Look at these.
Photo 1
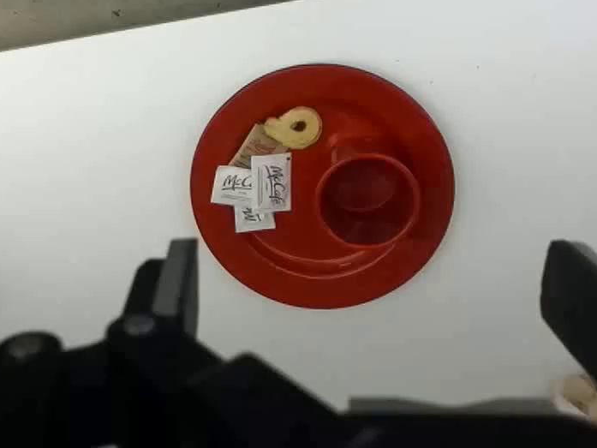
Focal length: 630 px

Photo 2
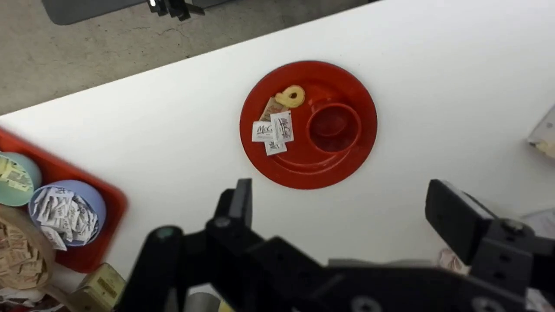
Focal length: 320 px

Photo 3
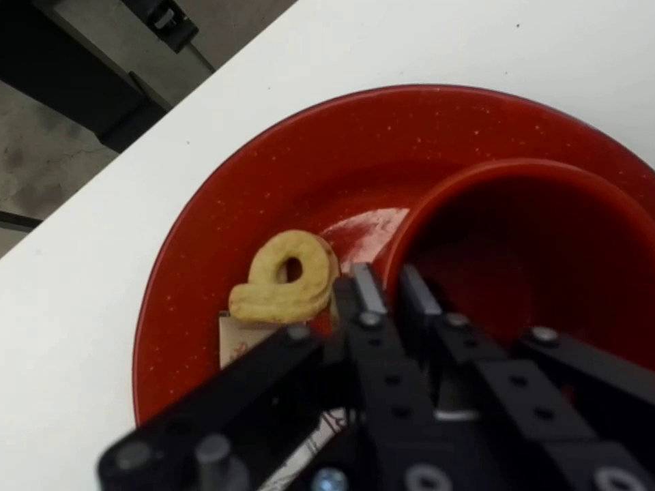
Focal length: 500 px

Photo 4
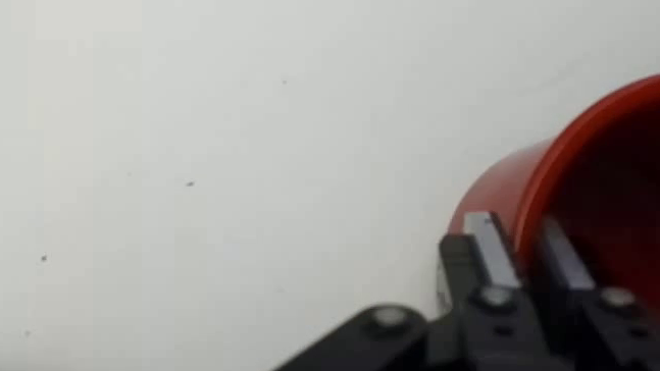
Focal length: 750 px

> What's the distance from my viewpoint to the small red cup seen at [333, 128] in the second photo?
61.1 centimeters.
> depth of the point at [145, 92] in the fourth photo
25.4 centimeters.
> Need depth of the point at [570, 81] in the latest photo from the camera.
24.7 centimeters.
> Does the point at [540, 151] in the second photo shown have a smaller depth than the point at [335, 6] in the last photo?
No.
